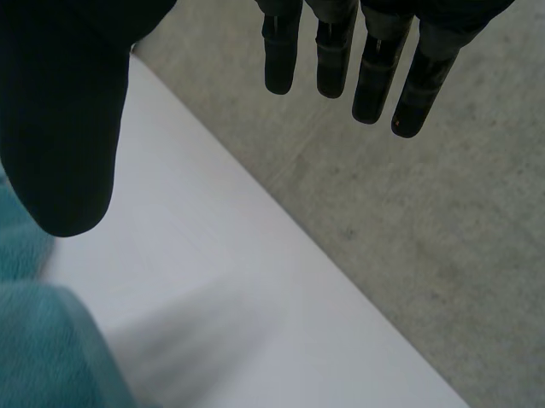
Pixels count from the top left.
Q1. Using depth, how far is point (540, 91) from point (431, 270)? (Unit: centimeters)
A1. around 35.8 cm

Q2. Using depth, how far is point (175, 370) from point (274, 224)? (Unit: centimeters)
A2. around 40.3 cm

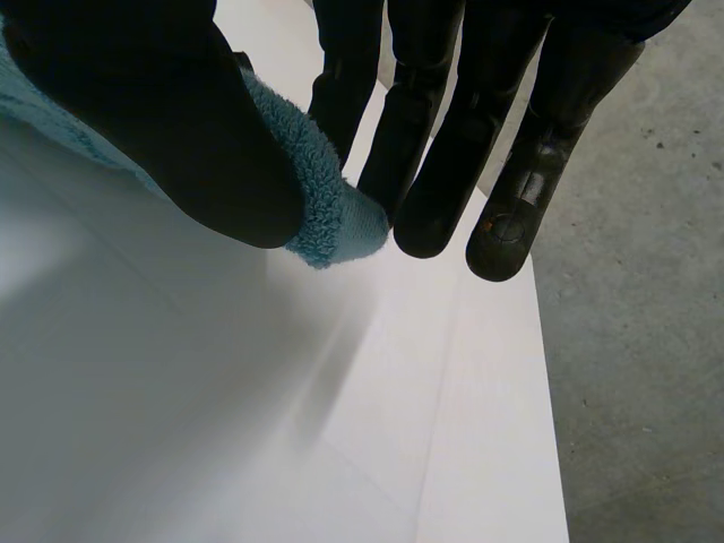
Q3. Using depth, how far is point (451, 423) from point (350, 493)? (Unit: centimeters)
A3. around 10.0 cm

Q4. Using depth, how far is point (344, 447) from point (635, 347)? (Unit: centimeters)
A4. around 68.9 cm

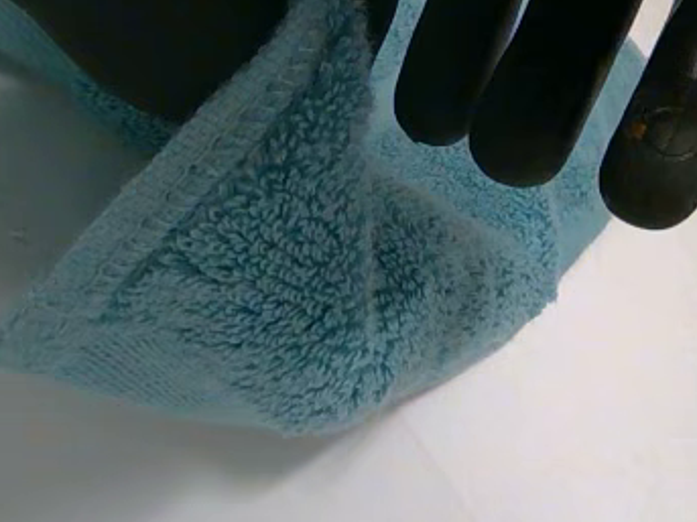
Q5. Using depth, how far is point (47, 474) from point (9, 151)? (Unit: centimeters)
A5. around 5.8 cm

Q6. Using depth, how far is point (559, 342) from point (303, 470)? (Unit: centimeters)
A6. around 10.8 cm

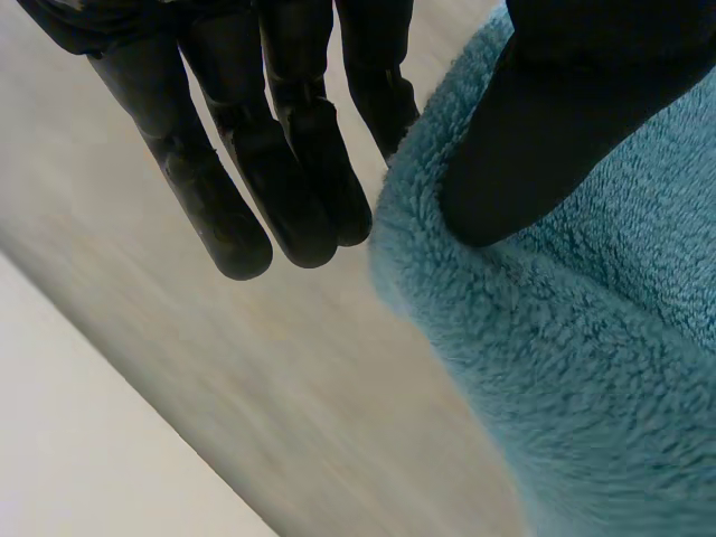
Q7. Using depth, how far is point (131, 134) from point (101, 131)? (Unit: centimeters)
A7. around 3.9 cm

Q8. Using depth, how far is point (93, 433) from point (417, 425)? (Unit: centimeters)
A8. around 38.5 cm

